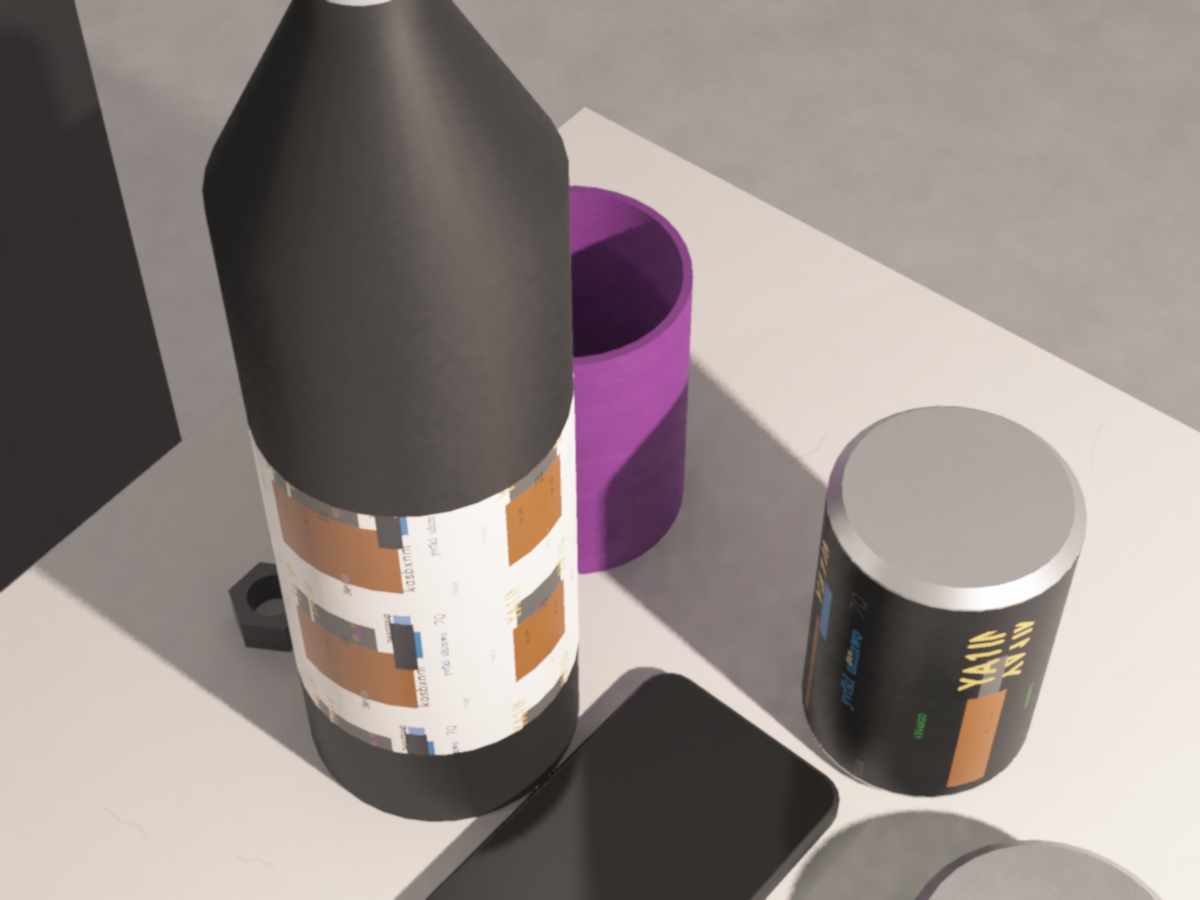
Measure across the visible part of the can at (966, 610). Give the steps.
Actual span ≈ 7.1 cm
Edge pixels: (817, 567), (1055, 636)
Span in the image = √((1055 - 817)² + (636 - 567)²) = 248 px
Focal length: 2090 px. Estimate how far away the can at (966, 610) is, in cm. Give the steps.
Distance from the camera = focal length × actual span / span in the image = 2090 × 7.1 / 248 = 59.8 cm
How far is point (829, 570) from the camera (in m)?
0.607
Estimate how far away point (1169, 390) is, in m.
1.826
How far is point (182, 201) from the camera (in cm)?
198.1
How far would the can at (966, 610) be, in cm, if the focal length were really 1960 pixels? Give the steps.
Distance from the camera = focal length × actual span / span in the image = 1960 × 7.1 / 248 = 56.1 cm
